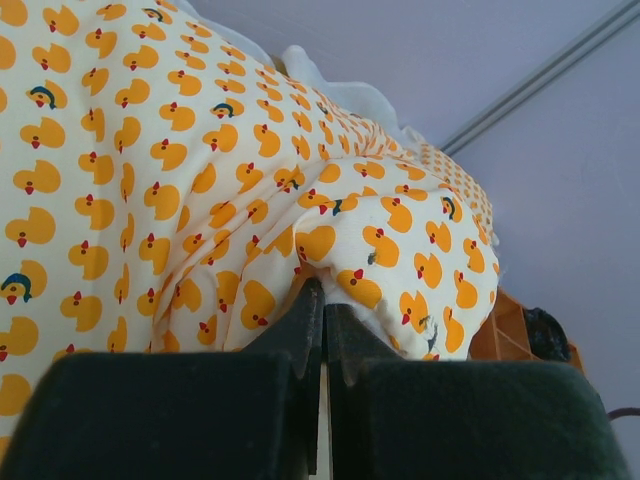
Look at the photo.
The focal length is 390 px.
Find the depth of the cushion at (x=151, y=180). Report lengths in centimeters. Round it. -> Maybe 17 cm.
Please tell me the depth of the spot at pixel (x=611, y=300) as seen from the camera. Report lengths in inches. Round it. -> The depth is 26 in.
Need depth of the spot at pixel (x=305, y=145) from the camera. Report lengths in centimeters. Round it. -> 21 cm from the camera.
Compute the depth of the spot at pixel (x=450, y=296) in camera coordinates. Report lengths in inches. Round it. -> It's 6 in away.
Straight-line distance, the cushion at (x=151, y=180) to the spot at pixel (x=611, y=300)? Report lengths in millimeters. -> Just about 749 mm.
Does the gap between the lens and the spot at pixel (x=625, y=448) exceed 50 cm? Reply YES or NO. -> YES
